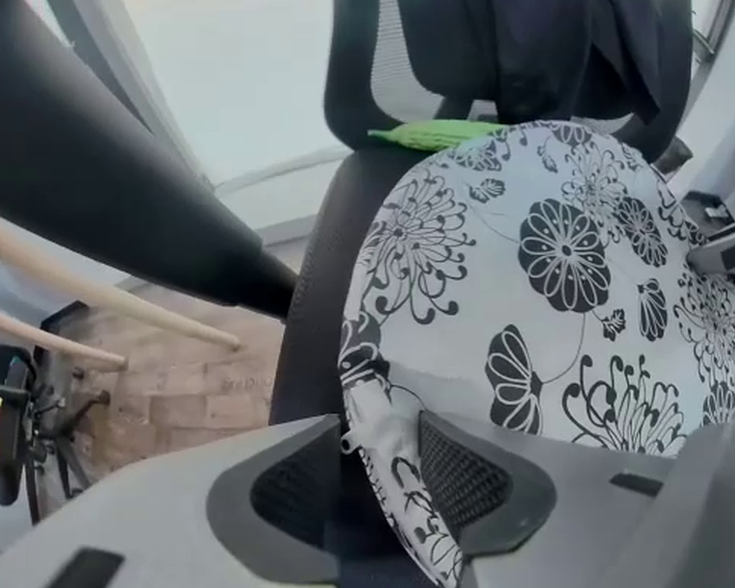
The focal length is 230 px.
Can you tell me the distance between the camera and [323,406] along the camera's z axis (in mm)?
122

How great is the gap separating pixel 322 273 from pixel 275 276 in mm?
36

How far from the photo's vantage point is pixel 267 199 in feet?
2.638

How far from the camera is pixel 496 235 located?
14.3 centimetres

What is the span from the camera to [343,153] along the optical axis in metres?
0.806

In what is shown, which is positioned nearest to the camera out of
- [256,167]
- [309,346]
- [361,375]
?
[361,375]

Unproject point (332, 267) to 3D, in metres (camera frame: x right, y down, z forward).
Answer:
(-0.026, -0.020, 0.170)

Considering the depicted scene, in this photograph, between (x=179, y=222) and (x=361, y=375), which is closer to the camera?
(x=179, y=222)

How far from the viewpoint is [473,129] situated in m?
0.198

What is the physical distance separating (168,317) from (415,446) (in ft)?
1.890

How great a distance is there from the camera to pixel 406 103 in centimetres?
21.4

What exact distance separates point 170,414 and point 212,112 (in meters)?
1.064

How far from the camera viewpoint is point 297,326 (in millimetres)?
152

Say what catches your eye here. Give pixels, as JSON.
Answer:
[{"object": "cushion", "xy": [562, 264]}]

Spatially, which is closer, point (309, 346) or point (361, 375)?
point (361, 375)

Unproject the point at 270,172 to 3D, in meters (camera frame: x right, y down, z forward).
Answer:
(-0.398, -0.504, 0.851)

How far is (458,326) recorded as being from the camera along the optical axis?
0.125m

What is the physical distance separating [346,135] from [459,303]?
9.89 inches
